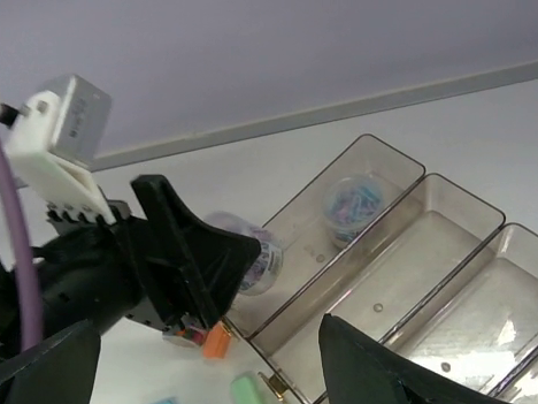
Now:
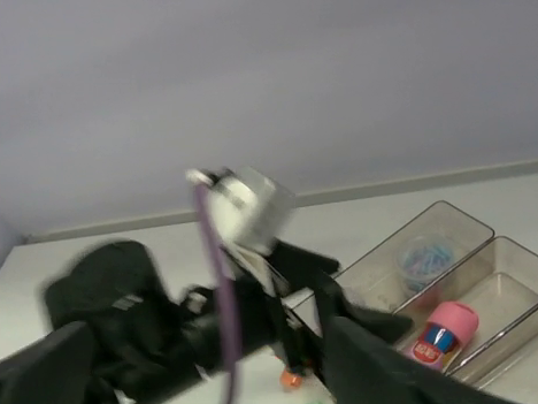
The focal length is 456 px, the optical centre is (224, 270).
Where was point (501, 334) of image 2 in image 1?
[438, 288]
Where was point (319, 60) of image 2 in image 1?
out of view
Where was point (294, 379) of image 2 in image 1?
[216, 348]
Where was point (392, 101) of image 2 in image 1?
[304, 14]
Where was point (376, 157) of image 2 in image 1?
[291, 82]
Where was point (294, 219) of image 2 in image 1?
[206, 162]
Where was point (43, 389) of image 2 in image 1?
on the gripper
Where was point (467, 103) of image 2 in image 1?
[388, 12]
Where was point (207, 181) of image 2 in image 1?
moved
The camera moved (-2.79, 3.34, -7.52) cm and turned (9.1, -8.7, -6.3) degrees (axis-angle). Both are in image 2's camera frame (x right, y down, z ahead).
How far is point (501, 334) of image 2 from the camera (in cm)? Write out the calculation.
In image 1: (438, 288)
Lens distortion: small
With the camera's turn undone = (438, 288) rotated by (-9.1, 8.7, 6.3) degrees = (528, 397)
Disparity in y = 397 - 334 = 63 px
Pixels from centre = 397 - 270 = 127 px
Depth = (focal length * move down - pixels from centre * move ahead) / disparity = (456 * 3.34 - 127 * (-7.52)) / 63 = (1523.04 - (-955.04)) / 63 = 2478.08 / 63 = 39.3 cm
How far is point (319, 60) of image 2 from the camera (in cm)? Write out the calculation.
In image 1: out of view, so can't triangulate
Estimated depth ~ 54.1 cm
